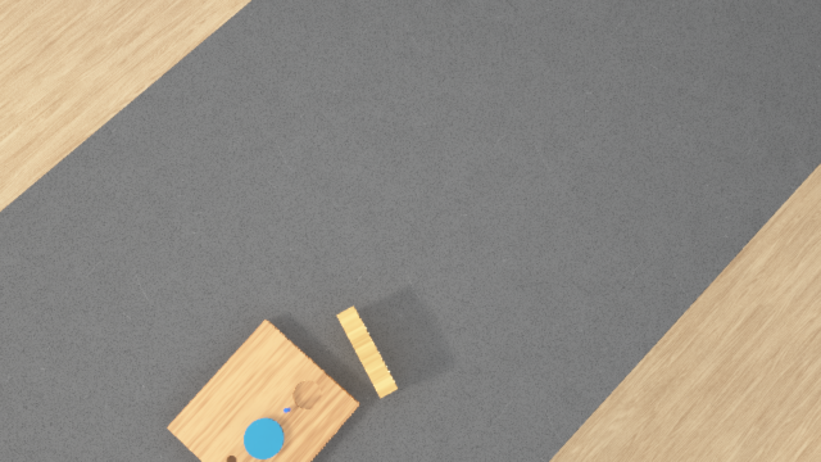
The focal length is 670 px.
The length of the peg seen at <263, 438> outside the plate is 8 millimetres.
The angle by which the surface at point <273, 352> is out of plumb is 90°.
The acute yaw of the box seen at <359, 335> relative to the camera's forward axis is 33°.
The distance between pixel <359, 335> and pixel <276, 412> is 138 millimetres.
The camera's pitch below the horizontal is 77°.
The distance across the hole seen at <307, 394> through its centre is 34 millimetres.
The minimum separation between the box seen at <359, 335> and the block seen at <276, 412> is 26 millimetres.
